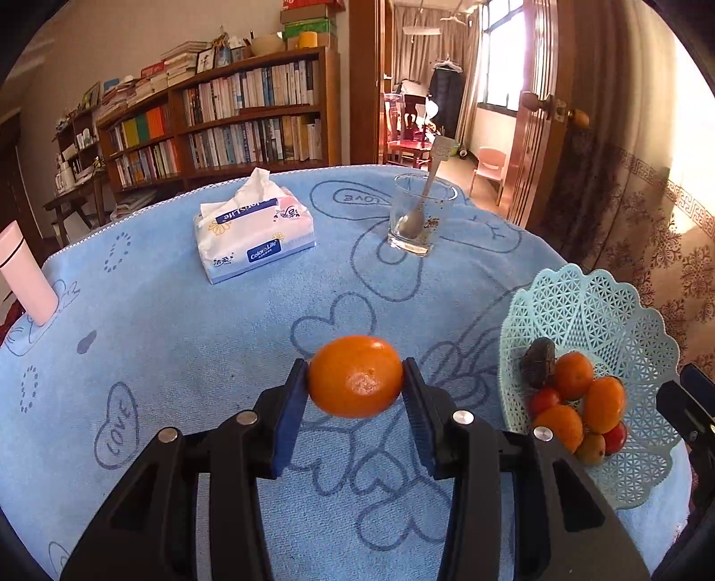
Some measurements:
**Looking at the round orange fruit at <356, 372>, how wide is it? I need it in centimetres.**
4 centimeters.

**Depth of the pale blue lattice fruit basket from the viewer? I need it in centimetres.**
20 centimeters.

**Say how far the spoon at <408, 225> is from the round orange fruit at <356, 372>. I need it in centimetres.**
22 centimeters.

